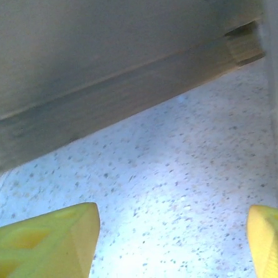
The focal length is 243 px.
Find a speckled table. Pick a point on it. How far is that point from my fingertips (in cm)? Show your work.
Where the fingertips would meet: at (172, 217), depth ≈ 9.3 cm
Speckled table: at (176, 160), depth ≈ 26.0 cm
Forward = object depth − fingertip depth = 26.0 − 9.3 = 16.7 cm
Right of the fingertips ≈ 0.6 cm
Down from the fingertips ≈ 0.0 cm
Total distance = √(forward² + right² + down²) = √(16.7² + 0.6² + 0.0²) = 16.7 cm
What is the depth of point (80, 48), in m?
0.258
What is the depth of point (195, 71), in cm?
28.9
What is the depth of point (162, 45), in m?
0.282
